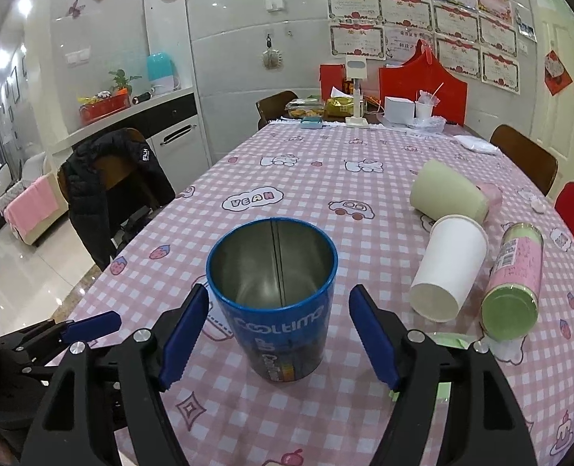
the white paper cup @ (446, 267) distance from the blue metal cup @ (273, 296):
144 millimetres
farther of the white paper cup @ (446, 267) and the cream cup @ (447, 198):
The cream cup
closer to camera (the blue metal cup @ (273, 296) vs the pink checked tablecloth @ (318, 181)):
The blue metal cup
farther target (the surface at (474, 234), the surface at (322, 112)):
The surface at (322, 112)
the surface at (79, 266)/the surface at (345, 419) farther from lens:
The surface at (79, 266)
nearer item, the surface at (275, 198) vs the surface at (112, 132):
The surface at (275, 198)
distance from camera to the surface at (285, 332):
106 millimetres
